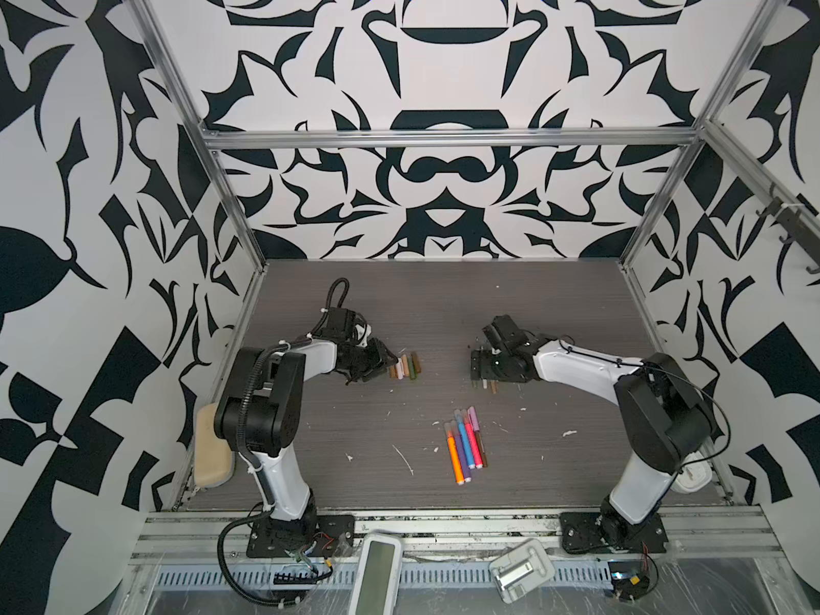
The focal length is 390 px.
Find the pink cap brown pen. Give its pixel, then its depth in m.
(475, 421), 0.893 m
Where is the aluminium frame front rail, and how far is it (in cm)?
(424, 535), 76.3 cm
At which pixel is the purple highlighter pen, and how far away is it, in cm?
(459, 449), 85.1 cm
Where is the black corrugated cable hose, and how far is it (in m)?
(265, 507), 0.619 m
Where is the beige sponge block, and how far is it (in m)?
(210, 471), 0.801 m
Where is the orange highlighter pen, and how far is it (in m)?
(455, 462), 0.836 m
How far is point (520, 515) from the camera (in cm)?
78.7
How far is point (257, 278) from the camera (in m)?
1.26
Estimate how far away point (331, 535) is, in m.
0.75
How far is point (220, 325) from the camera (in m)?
1.07
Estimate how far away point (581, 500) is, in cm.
80.0
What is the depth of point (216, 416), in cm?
50.3
